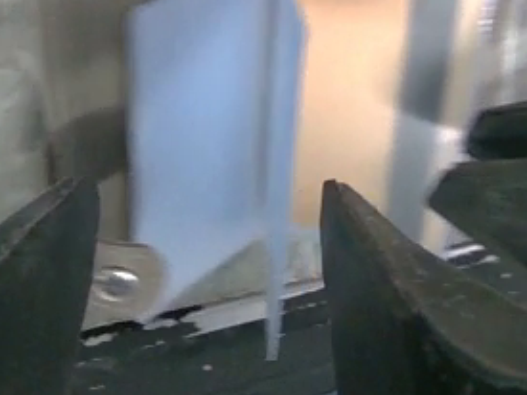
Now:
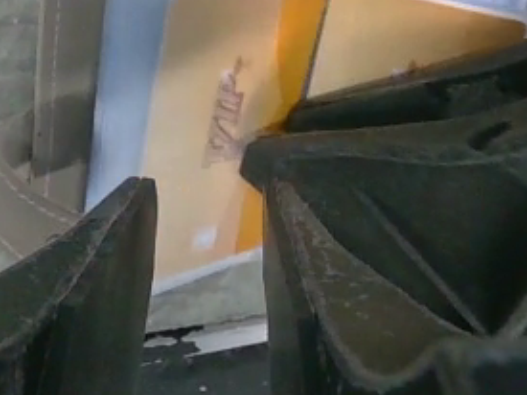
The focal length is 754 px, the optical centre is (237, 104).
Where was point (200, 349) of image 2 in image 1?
[200, 329]
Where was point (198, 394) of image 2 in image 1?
[203, 373]
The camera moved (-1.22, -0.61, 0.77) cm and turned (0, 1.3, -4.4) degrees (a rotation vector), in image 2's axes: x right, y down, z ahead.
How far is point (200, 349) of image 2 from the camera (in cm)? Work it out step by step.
Match in image 1: (200, 329)
Lens distortion: small
Corrected for the turn = (200, 329) rotated by (0, -1.3, 4.4) degrees = (166, 325)
Shift in x = 166 − 200 = -34 px
Pixels from centre = 166 − 237 = -71 px
Depth = (focal length × move right − pixels from centre × move ahead) ÷ shift = (754 × (-1.22) − (-71) × 0.77) ÷ (-34) = (-919.88 − (-54.67)) ÷ (-34) = -865.21 ÷ (-34) = 25.4 cm
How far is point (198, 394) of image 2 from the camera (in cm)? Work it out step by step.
Match in image 1: (203, 373)
Lens distortion: small
Corrected for the turn = (203, 373) rotated by (0, -1.3, 4.4) degrees = (165, 369)
Shift in x = 165 − 198 = -33 px
Pixels from centre = 165 − 237 = -72 px
Depth = (focal length × move right − pixels from centre × move ahead) ÷ shift = (754 × (-1.22) − (-72) × 0.77) ÷ (-33) = (-919.88 − (-55.44)) ÷ (-33) = -864.44 ÷ (-33) = 26.2 cm
